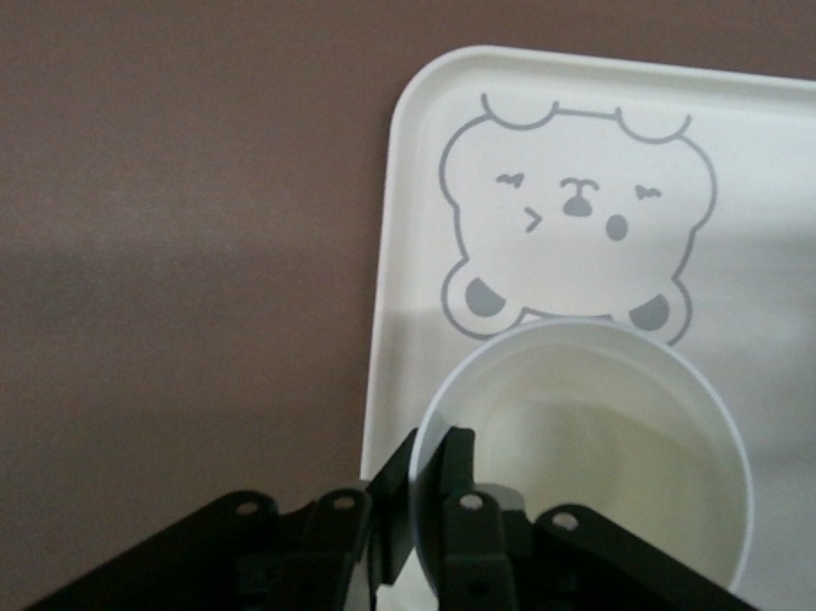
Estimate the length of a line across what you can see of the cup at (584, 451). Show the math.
Real size ≈ 8.5 cm
Edge pixels: (415, 445), (747, 457)
Size in pixels = √((747 − 415)² + (457 − 445)²) = 332 px
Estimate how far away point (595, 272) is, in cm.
21.1
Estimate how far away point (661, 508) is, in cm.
16.8
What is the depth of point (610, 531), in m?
0.11
